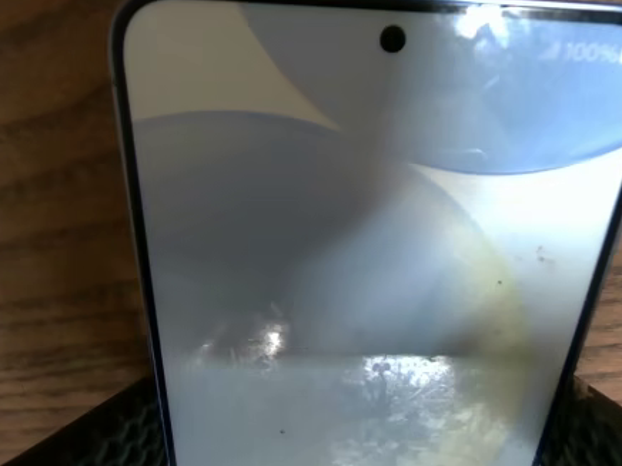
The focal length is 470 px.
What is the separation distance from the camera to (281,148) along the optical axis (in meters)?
0.064

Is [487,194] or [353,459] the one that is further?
[353,459]

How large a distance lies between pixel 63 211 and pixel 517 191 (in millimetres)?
74

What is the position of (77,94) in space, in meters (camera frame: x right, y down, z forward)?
(-0.036, -0.021, 0.074)

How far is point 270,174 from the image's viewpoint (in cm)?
6.6

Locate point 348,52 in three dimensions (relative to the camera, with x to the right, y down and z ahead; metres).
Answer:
(0.005, -0.023, 0.058)

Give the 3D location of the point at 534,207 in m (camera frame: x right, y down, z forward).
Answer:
(0.032, -0.004, 0.065)

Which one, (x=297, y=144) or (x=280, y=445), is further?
(x=280, y=445)

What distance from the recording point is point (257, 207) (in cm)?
6.8

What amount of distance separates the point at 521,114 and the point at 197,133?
4.4 centimetres

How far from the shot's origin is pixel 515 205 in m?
0.065

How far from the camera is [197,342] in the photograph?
7.9 centimetres

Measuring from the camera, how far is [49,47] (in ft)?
0.234

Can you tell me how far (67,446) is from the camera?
0.218ft

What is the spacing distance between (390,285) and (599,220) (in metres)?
0.032

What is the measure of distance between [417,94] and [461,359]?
0.147 ft

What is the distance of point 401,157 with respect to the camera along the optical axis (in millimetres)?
63

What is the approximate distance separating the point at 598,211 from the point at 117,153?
7.5 cm

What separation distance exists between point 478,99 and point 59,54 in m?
0.061

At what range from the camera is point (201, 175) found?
0.067 metres
